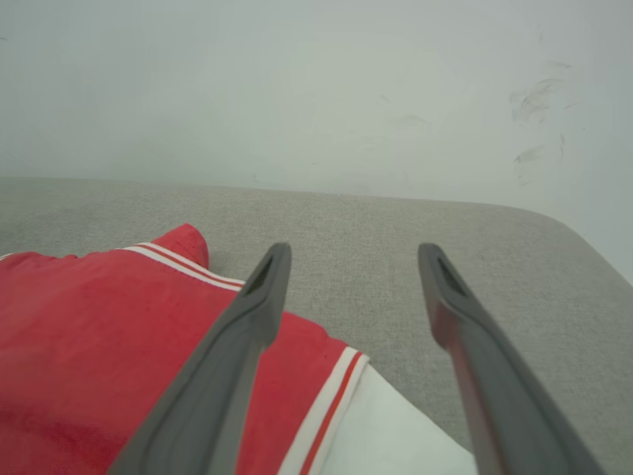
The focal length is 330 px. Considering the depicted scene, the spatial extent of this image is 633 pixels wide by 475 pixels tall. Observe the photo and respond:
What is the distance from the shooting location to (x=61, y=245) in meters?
0.302

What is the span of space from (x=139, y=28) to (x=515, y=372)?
0.610 m

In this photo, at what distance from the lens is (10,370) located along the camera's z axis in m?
0.142

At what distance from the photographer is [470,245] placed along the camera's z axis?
1.034 ft

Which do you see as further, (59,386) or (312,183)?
(312,183)

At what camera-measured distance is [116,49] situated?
499mm

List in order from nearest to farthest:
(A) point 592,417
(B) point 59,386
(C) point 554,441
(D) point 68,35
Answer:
(C) point 554,441, (B) point 59,386, (A) point 592,417, (D) point 68,35

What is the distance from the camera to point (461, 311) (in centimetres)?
7.7

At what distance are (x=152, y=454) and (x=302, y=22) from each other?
0.520 m

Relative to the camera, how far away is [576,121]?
1.516ft

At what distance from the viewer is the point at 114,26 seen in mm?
482

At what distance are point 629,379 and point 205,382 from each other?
27.9 cm

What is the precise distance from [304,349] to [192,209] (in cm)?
23.4

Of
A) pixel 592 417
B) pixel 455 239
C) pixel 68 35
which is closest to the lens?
pixel 592 417

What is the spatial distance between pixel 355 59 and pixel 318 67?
55 millimetres

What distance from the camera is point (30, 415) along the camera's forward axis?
0.450 ft

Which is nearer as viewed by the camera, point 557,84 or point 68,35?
point 557,84

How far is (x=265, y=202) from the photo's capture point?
1.283ft

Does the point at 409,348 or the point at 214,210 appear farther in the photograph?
the point at 214,210

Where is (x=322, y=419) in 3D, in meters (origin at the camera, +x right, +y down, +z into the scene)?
(0.003, 0.093, 0.165)

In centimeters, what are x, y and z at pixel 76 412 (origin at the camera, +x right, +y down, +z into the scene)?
(-10.4, 7.6, 14.7)

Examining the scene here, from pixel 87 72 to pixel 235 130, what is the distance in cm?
24.0

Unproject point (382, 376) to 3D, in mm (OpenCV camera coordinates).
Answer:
(41, 87, 198)
